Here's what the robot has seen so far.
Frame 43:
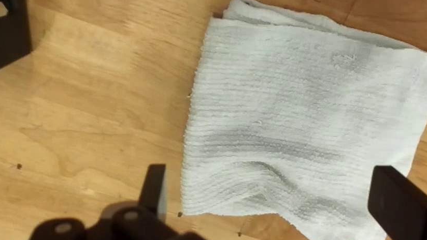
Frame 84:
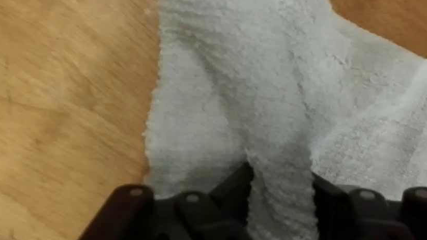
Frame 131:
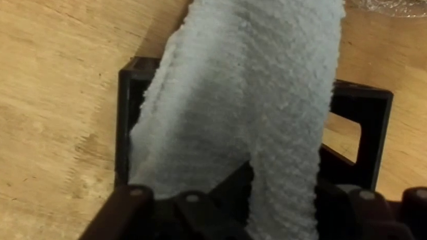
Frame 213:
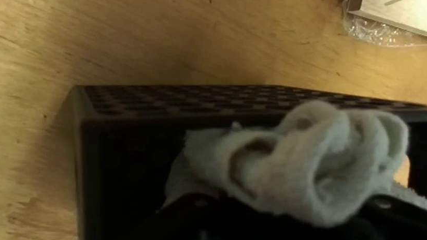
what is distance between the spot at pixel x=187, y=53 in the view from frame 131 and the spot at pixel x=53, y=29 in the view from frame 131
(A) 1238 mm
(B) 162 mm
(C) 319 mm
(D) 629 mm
(B) 162 mm
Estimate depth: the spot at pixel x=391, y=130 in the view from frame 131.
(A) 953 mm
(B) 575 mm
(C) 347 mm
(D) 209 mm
(C) 347 mm
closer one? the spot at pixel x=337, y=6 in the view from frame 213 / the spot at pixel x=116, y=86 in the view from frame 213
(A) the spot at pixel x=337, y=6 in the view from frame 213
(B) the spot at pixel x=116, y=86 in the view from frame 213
(B) the spot at pixel x=116, y=86 in the view from frame 213
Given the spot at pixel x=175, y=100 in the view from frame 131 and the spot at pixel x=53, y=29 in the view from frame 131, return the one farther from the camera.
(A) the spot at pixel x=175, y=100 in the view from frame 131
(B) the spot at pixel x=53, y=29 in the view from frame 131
(B) the spot at pixel x=53, y=29 in the view from frame 131
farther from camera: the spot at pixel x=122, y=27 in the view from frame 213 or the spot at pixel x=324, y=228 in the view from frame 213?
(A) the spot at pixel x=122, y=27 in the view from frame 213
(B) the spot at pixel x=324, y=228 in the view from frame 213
(A) the spot at pixel x=122, y=27 in the view from frame 213
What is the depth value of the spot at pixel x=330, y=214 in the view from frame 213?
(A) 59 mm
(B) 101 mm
(B) 101 mm
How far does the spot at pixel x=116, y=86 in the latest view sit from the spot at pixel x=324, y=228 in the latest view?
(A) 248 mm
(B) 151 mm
(B) 151 mm
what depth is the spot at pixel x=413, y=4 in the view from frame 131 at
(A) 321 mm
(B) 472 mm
(A) 321 mm
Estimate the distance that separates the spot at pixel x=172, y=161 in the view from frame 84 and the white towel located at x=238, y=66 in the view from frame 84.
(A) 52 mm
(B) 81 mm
(A) 52 mm
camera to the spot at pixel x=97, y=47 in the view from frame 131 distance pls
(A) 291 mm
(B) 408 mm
(A) 291 mm
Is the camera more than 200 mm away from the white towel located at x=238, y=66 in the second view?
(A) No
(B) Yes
(A) No
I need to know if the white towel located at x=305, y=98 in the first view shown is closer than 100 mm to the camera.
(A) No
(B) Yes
(A) No
